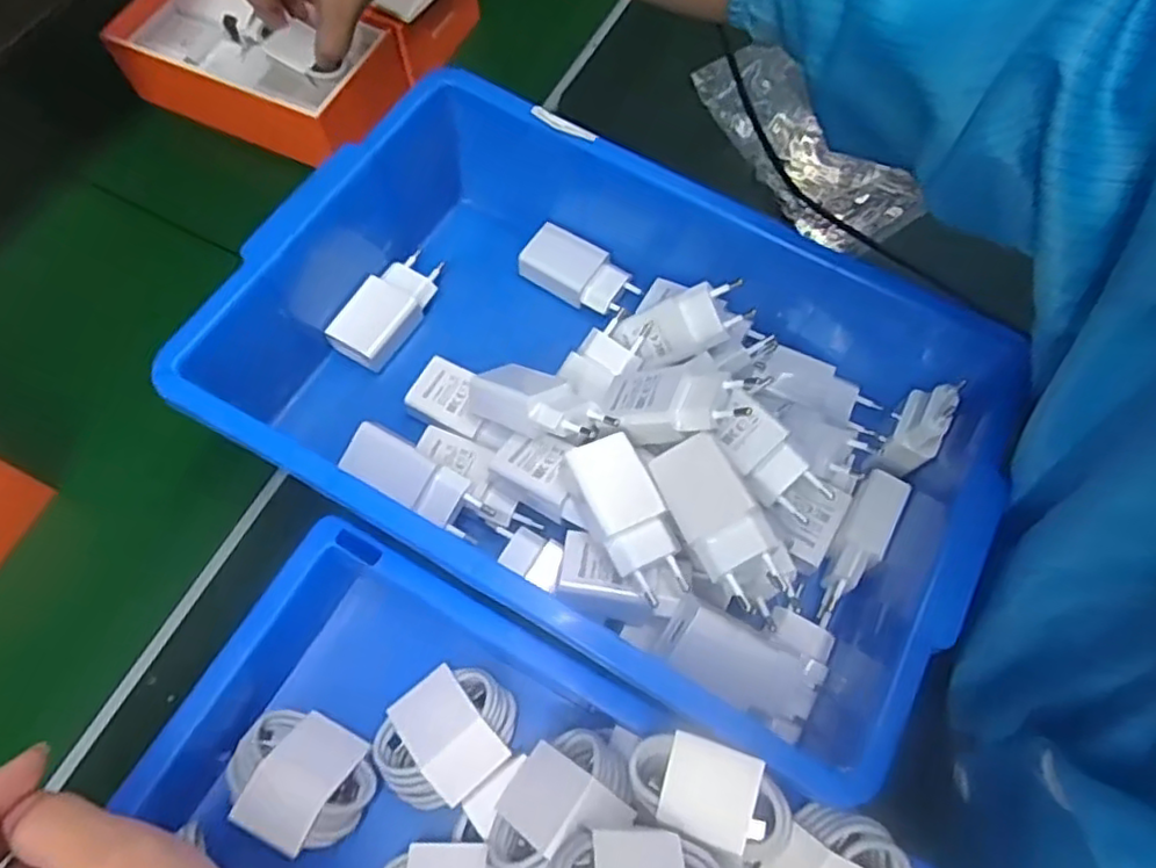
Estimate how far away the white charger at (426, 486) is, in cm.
38.1
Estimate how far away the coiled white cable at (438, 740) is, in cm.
34.7
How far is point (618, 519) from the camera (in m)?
0.345
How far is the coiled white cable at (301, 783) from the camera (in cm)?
33.5
